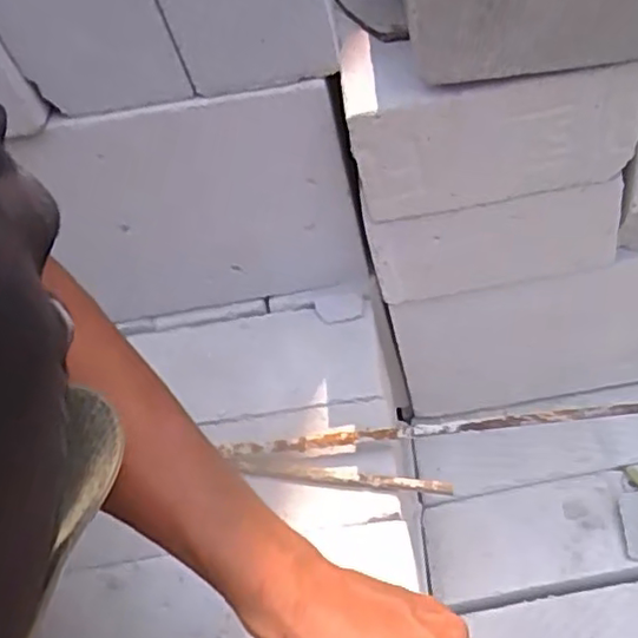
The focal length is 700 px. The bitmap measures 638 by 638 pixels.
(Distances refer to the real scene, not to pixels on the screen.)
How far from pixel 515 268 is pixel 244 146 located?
0.762 ft

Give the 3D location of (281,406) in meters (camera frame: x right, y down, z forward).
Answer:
(-0.026, 0.067, 0.557)

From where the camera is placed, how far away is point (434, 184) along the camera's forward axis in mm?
488

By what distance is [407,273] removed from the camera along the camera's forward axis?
0.556 m

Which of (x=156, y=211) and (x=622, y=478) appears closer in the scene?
(x=156, y=211)

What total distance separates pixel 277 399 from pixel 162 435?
0.210 metres

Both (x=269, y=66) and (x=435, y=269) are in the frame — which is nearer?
(x=269, y=66)

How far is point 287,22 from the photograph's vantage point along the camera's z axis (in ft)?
1.429

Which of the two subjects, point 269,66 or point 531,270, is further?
point 531,270

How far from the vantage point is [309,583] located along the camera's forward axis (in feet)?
1.164

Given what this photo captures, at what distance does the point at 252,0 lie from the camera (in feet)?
1.400

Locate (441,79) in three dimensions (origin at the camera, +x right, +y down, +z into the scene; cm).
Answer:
(7.7, -15.0, 42.7)

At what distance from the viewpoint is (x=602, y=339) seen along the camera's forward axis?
63.8cm

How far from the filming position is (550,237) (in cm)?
53.0

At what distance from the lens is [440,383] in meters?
0.673

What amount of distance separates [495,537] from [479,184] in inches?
13.76

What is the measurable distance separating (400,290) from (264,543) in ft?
0.892

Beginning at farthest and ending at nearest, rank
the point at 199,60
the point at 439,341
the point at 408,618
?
the point at 439,341
the point at 199,60
the point at 408,618

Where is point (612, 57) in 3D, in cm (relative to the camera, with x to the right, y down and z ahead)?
(18.0, -16.1, 40.5)

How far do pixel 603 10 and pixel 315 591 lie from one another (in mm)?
354

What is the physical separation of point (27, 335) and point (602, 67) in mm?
385

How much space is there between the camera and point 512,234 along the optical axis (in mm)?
526

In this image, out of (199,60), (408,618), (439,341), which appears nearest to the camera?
(408,618)
